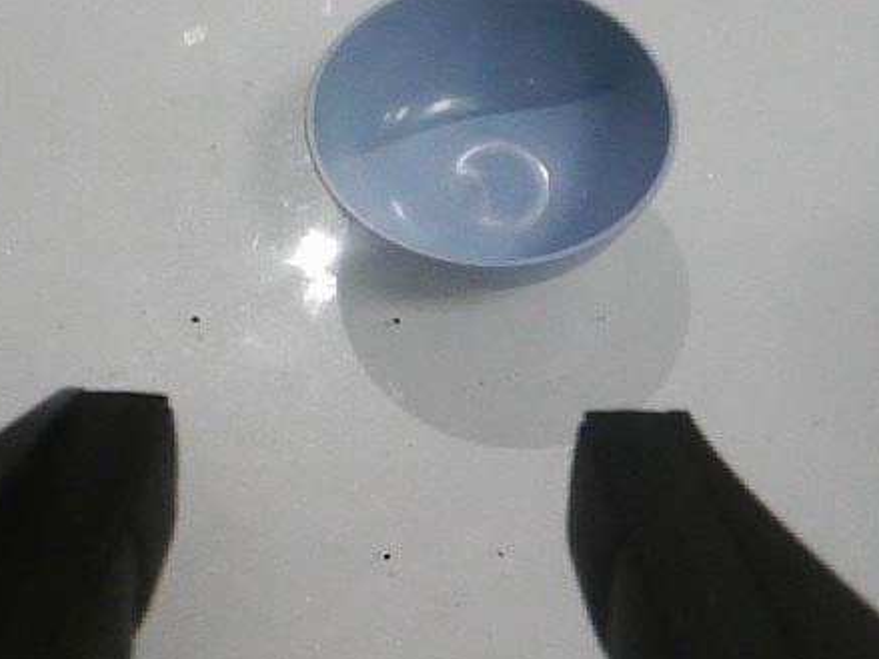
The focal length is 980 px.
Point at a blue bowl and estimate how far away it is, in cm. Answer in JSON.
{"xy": [491, 131], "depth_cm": 41.0}
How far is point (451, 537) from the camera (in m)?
0.334
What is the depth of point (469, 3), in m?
0.397
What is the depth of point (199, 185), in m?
0.413
